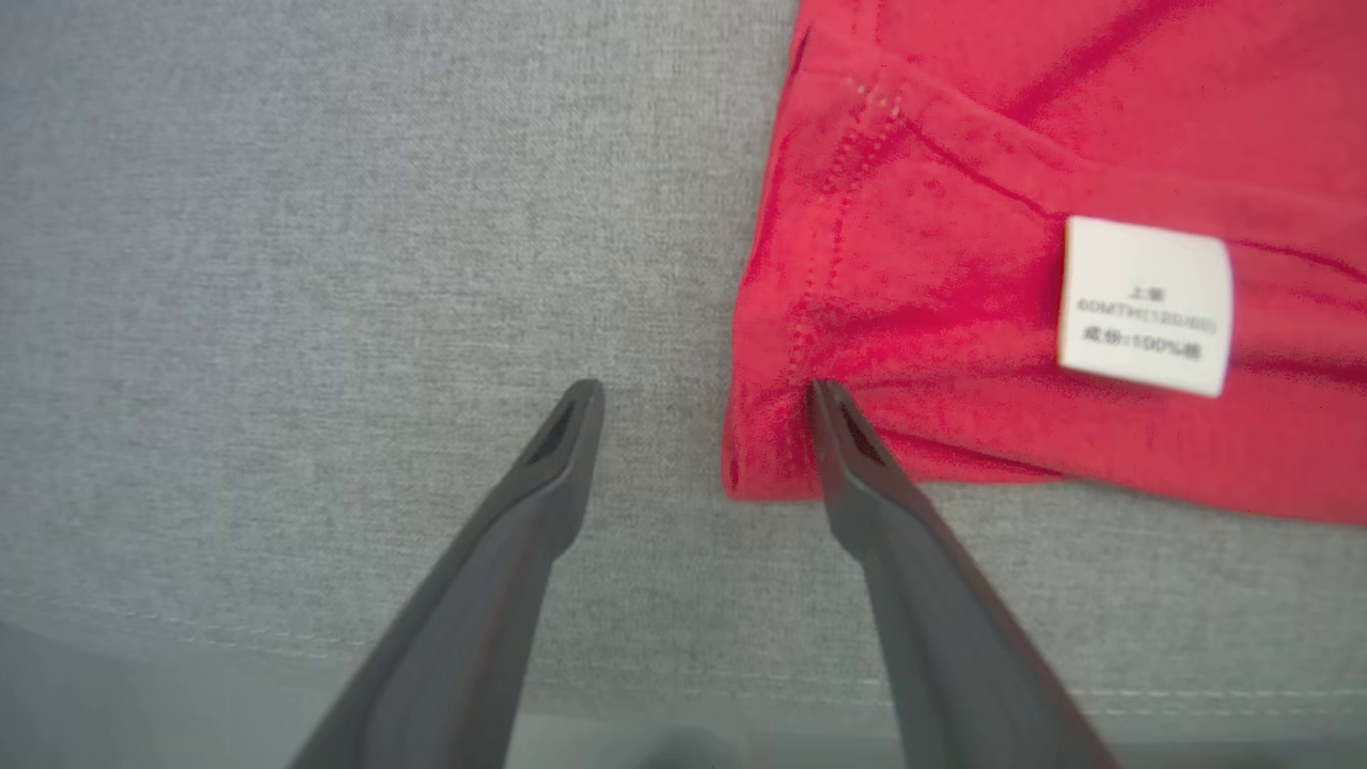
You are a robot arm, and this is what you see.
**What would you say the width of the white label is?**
about 0.030 meters

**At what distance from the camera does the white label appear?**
about 0.092 meters

